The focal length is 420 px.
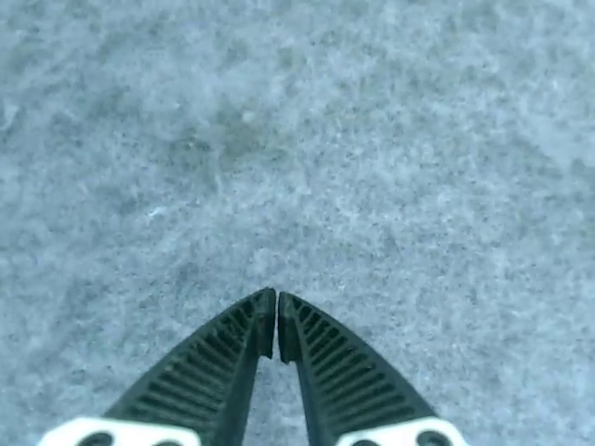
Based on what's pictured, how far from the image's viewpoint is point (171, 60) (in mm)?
154

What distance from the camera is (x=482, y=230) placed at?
136mm

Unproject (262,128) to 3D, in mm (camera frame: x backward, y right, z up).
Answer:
(-147, -16, 33)

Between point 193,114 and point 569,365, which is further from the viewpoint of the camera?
point 193,114

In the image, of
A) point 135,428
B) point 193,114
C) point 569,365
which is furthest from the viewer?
point 193,114

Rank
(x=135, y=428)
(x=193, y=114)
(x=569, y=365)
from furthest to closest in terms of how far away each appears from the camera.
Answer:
(x=193, y=114)
(x=569, y=365)
(x=135, y=428)

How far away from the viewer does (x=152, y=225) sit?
0.145 m

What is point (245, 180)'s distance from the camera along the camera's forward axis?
0.144 metres

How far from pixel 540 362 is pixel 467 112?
8.3 centimetres

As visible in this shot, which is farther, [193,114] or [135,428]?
[193,114]

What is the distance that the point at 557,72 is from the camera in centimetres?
14.1

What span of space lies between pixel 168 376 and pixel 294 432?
57mm

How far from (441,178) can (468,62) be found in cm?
4.2

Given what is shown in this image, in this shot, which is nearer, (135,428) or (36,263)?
(135,428)

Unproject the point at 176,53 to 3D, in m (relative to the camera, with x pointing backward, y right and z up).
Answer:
(-0.154, -0.048, 0.062)

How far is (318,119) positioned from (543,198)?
0.078 meters

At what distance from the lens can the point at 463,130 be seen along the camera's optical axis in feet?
0.463

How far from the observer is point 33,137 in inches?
6.03

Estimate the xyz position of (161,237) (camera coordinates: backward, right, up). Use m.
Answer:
(-0.144, -0.050, -0.005)

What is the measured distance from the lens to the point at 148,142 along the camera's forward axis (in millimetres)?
149

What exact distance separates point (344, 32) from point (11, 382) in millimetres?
166

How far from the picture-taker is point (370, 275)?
136 mm

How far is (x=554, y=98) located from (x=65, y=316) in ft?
0.589
